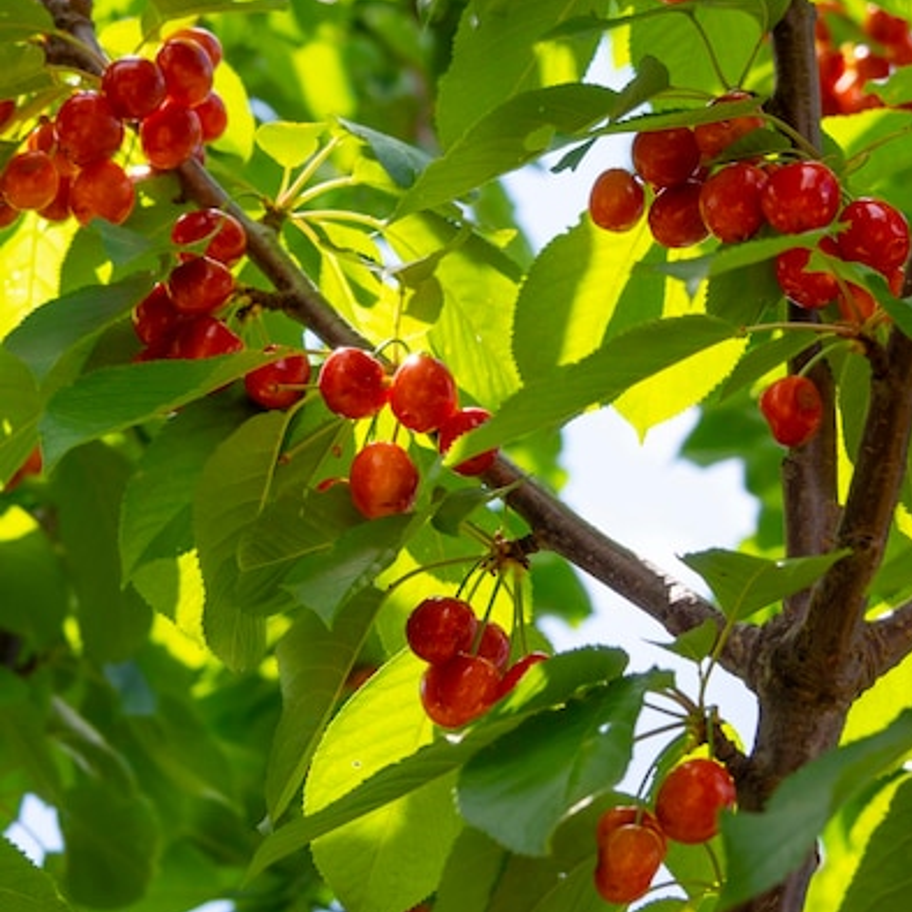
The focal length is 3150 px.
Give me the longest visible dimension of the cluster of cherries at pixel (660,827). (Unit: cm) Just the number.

4.7

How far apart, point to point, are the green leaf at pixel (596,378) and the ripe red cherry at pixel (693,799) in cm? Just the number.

11.9

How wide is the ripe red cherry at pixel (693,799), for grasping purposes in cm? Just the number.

2.4

